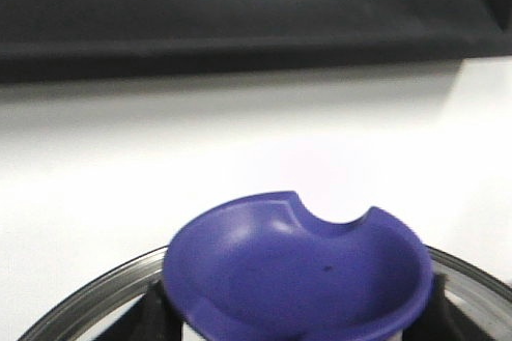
wrist image vertical delta from the tool axis to the purple-blue knob at (299,290): up 0.5 centimeters
fingertip-to-purple-blue knob at (299,290) lateral offset: right 0.1 centimeters
